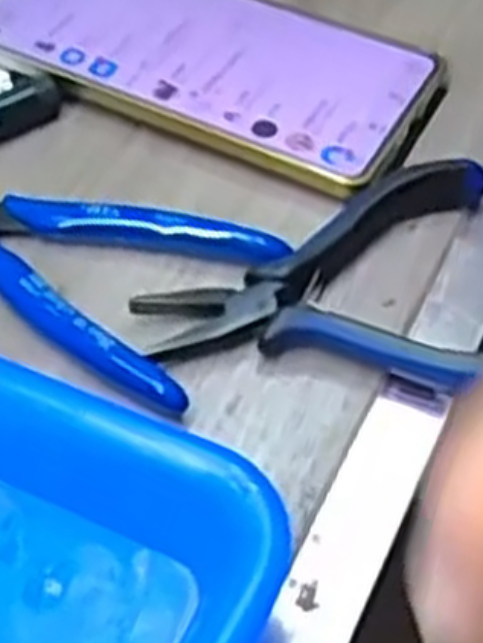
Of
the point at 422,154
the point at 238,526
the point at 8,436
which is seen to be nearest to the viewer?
the point at 238,526

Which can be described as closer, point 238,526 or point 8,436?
point 238,526

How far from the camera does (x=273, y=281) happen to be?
34.4 cm

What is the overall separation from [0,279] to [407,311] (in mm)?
122

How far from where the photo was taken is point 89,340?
0.33 m

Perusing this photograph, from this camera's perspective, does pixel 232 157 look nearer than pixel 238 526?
No

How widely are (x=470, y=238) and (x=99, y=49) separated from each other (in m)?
0.15

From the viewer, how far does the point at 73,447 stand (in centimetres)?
30.0

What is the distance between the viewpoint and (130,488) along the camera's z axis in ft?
0.98

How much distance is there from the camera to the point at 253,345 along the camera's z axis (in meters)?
0.34

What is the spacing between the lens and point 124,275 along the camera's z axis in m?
0.36

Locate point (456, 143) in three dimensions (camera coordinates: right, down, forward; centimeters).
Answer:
(7.8, -6.4, 42.5)

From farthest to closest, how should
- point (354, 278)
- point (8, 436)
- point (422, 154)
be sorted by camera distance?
point (422, 154)
point (354, 278)
point (8, 436)

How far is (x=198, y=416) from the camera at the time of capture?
33.0cm

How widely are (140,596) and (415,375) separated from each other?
97mm

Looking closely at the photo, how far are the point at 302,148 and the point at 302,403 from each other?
9.3cm

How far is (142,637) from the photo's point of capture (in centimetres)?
28.6

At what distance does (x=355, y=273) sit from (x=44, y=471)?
0.367ft

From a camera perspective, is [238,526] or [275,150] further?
[275,150]

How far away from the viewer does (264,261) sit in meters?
0.35

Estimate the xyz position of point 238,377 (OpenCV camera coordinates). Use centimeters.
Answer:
(-0.1, 1.6, 33.7)

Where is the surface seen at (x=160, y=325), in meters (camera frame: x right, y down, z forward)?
(-0.024, 0.001, 0.348)
